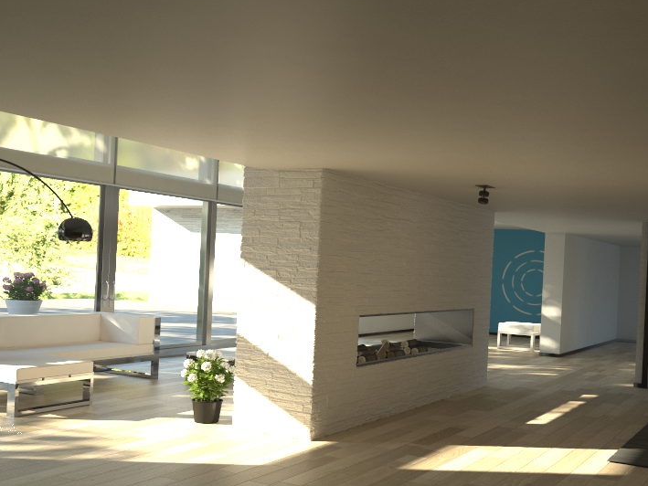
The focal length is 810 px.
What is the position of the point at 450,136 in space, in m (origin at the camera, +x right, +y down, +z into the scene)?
(0.65, -0.55, 4.18)

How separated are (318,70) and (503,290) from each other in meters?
14.2

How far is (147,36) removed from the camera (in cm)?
263

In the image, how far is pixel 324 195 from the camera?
5.84m

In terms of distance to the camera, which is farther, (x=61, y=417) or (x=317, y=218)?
(x=61, y=417)

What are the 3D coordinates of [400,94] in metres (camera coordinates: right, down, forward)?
(0.31, -0.59, 3.25)

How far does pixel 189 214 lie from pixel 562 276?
5828 mm

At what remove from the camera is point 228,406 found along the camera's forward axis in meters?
7.06

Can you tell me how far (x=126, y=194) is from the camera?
387 inches

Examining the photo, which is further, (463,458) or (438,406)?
(438,406)

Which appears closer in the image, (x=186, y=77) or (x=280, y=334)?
(x=186, y=77)

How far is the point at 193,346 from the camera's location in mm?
10869

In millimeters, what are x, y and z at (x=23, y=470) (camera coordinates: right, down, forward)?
(-1722, 1309, 4698)

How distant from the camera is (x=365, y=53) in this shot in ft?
8.75

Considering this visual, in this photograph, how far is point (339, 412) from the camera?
6107 mm

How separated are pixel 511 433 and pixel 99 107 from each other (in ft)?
13.4

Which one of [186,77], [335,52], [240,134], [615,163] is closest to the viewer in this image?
[335,52]

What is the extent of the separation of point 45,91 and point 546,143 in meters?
2.46

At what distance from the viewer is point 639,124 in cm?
359

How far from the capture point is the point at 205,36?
2.59 meters

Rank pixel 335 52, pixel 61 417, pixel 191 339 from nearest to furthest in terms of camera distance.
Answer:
pixel 335 52 → pixel 61 417 → pixel 191 339

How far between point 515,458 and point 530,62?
11.6ft

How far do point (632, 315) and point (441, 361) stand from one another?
32.3 feet
